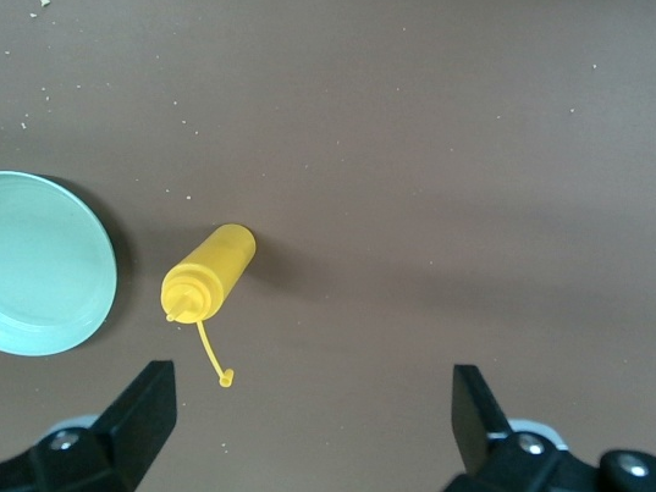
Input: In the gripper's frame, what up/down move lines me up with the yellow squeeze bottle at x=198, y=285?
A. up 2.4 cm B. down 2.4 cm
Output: B
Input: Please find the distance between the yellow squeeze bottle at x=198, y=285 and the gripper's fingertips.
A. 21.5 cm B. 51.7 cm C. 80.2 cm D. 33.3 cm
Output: A
